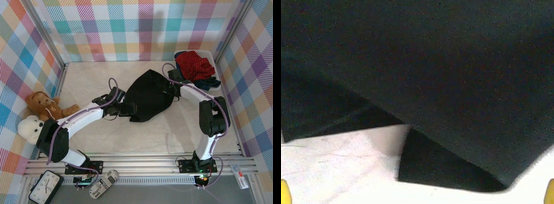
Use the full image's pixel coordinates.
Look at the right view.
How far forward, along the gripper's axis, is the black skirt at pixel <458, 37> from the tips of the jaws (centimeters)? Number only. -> 11.6
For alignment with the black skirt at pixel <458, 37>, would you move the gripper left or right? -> right
